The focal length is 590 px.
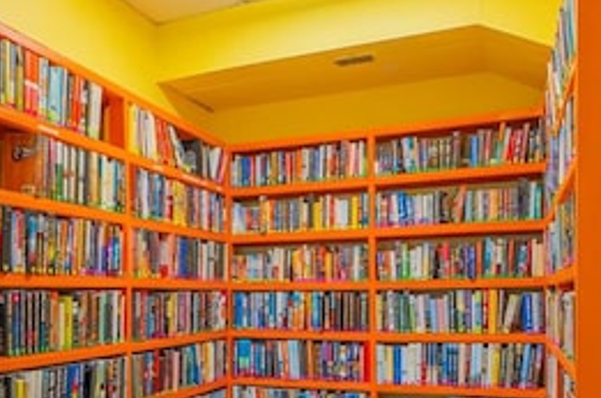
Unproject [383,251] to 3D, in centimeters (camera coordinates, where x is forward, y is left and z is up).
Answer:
(366, -47, -34)

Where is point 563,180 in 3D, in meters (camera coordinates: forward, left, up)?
(2.20, -0.87, 0.04)

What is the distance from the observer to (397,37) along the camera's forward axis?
3315mm

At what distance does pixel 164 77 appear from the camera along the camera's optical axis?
3.73m

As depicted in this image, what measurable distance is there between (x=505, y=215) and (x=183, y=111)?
210 cm

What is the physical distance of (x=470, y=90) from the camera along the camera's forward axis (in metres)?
3.85

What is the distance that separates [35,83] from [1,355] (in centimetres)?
109

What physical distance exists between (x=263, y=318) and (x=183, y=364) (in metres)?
0.71

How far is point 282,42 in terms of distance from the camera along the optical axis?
138 inches

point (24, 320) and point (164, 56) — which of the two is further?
point (164, 56)

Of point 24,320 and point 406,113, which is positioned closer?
point 24,320

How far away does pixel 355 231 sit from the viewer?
366 centimetres

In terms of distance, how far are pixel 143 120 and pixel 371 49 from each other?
50.9 inches

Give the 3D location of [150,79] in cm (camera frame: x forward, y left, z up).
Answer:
(369, 95, 72)

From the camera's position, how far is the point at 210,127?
4.29 metres

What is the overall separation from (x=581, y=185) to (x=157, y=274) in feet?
6.89

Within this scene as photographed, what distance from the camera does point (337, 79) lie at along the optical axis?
3.86m

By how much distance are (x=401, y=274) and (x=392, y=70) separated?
47.6 inches

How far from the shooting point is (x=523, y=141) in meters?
3.47

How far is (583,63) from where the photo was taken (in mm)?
1770
